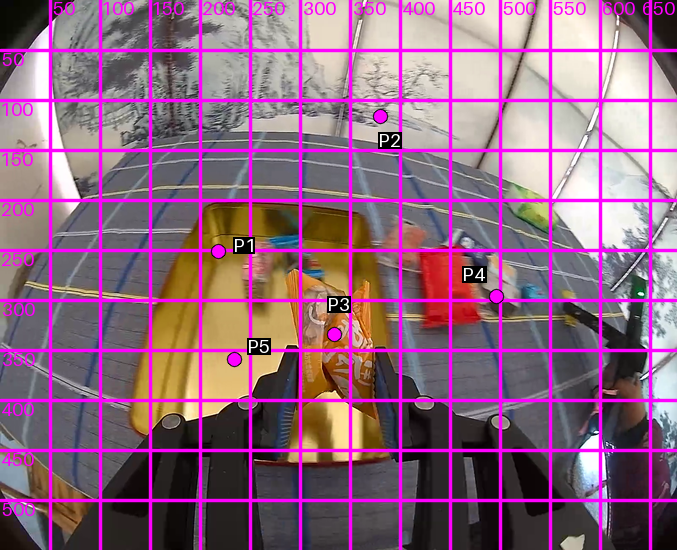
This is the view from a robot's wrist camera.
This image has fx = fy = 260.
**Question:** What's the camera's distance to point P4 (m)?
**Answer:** 0.272 m

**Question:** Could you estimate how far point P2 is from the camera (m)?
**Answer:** 0.637 m

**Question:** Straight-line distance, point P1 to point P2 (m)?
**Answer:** 0.643 m

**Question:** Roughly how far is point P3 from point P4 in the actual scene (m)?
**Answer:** 0.254 m

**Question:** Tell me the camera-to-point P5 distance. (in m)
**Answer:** 0.203 m

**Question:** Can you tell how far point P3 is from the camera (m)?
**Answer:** 0.108 m

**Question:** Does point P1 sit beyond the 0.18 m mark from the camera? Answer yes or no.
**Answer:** yes

